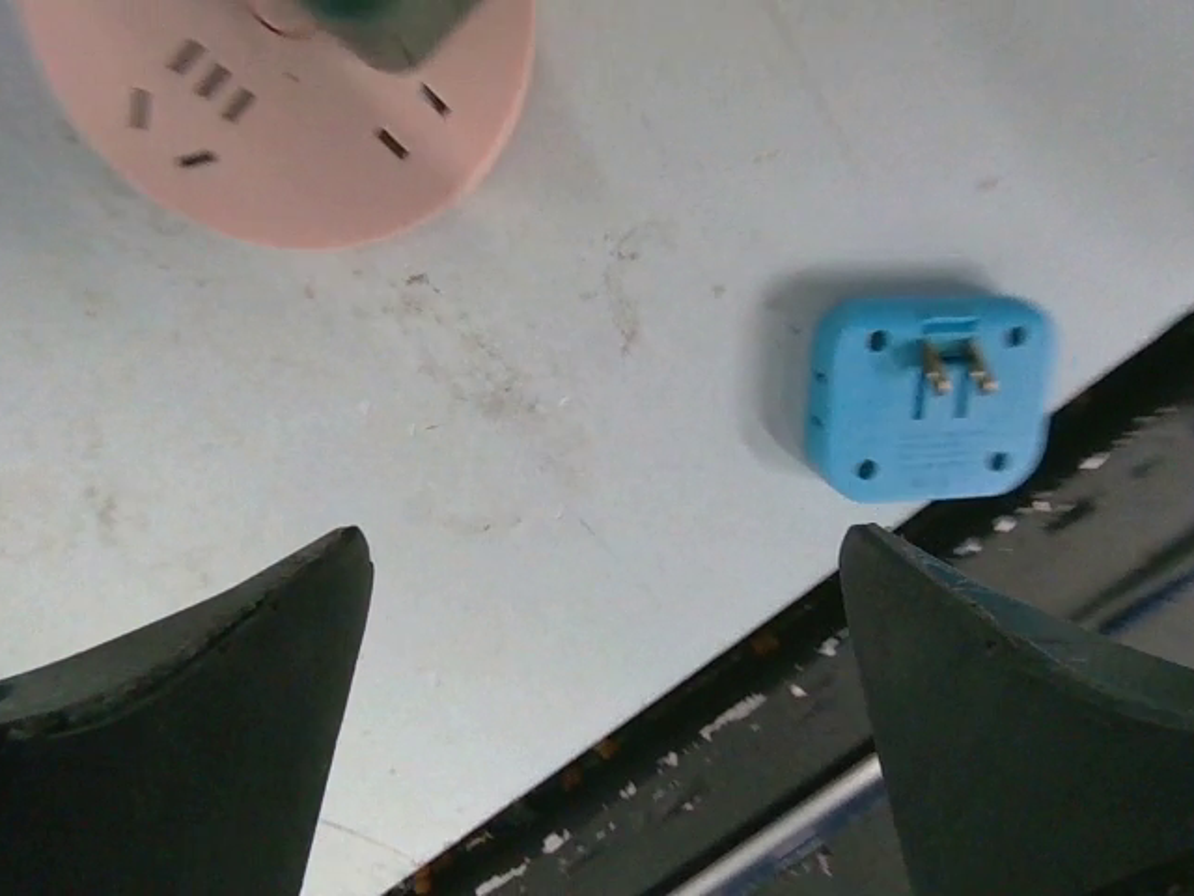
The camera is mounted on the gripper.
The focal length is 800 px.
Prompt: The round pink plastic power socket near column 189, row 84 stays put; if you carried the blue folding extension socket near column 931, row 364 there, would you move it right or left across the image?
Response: left

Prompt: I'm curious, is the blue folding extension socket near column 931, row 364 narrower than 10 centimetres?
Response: yes

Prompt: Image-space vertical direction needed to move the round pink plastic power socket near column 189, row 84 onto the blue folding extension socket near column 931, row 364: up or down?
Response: down

